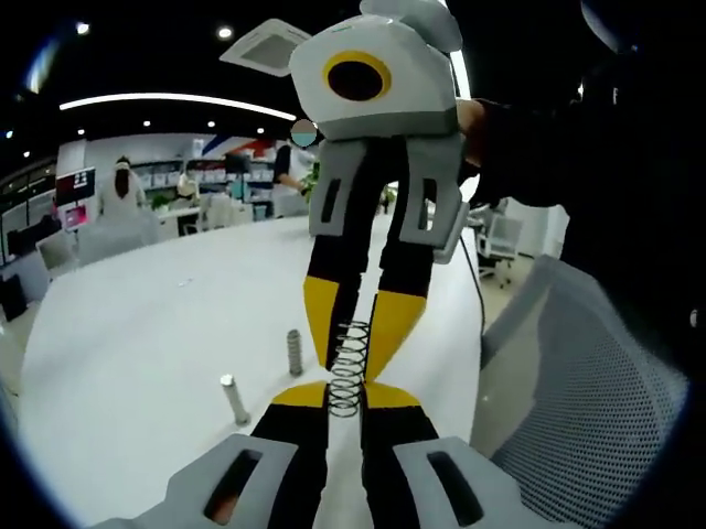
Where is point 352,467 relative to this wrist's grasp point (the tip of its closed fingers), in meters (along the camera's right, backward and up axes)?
(-0.002, -0.024, -0.099)

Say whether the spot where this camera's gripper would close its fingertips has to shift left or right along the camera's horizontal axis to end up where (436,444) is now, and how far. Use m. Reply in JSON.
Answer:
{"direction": "right", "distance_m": 0.021}

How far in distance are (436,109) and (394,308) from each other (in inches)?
3.69

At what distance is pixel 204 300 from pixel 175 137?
4922 millimetres

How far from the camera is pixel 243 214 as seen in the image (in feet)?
9.66

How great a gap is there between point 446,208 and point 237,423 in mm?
238

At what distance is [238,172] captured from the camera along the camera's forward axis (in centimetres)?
377.0

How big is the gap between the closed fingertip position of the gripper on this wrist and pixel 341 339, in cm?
2.5

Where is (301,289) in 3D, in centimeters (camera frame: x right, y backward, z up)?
(-9.9, -46.6, -3.4)

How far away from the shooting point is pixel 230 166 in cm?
368.0

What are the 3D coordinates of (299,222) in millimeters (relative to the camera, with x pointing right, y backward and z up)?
(-303, -1341, 300)

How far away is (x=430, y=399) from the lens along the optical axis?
0.698 ft

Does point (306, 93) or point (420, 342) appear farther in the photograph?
point (420, 342)

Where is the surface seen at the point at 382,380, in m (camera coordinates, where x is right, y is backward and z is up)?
(0.036, -0.243, -0.123)

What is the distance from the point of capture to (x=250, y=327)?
1.060 ft

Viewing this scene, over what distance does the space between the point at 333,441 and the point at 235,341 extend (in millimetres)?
197

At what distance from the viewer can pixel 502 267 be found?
325.9 centimetres

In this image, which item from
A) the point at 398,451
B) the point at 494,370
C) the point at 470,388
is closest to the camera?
the point at 398,451

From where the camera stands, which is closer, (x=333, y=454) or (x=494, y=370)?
(x=333, y=454)

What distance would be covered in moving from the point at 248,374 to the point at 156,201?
13.992 ft

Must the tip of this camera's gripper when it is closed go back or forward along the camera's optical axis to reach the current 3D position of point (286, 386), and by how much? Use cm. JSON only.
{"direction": "forward", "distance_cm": 10.9}

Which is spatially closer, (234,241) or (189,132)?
(234,241)

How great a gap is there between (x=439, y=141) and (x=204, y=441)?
284mm

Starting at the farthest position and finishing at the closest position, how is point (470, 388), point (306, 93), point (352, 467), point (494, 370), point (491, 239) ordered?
point (491, 239)
point (494, 370)
point (470, 388)
point (352, 467)
point (306, 93)

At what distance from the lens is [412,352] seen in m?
0.29

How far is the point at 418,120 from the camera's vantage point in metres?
0.09

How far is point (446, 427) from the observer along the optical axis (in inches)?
6.92
